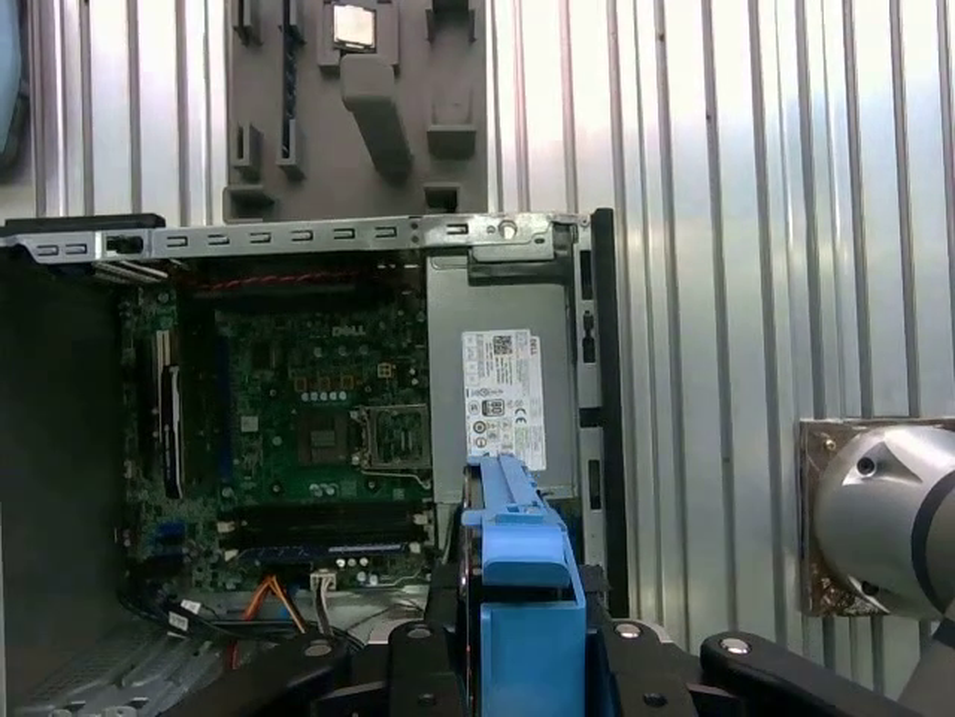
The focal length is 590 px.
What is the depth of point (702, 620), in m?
0.484
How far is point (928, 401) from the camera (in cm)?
48.9
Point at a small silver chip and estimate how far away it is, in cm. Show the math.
Pixel: (360, 30)
Edges: (333, 27), (375, 27)
Size in pixels = 375 - 333 = 42 px
Actual size ≈ 3.3 cm
Depth = focal length * actual size / size in pixels = 590 * 3.3 / 42 = 46.4 cm
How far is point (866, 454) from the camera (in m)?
0.452
